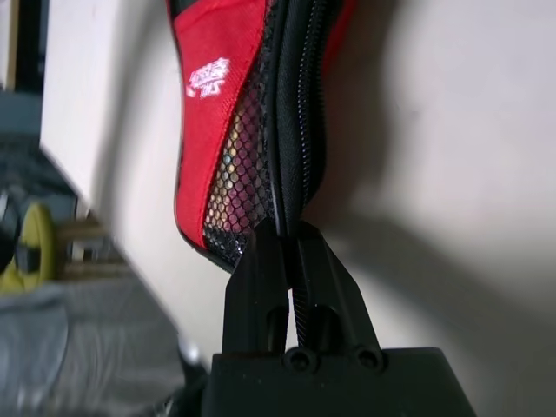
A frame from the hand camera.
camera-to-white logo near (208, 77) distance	150 millimetres
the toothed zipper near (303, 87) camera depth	124 millimetres
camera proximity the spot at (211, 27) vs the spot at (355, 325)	the spot at (355, 325)
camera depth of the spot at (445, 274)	132 millimetres
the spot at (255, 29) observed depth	134 millimetres
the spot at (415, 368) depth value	63 millimetres
